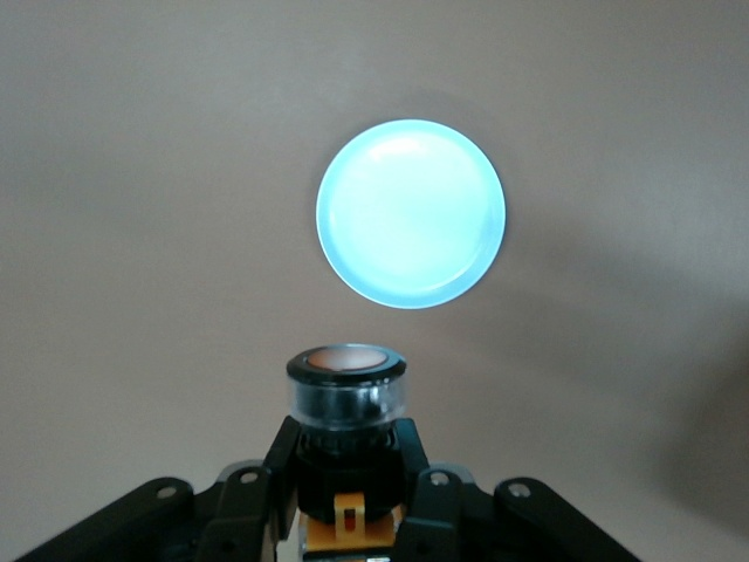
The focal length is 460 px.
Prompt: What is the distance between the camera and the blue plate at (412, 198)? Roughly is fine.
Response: 46 cm.

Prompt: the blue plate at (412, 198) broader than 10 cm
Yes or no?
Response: Yes.

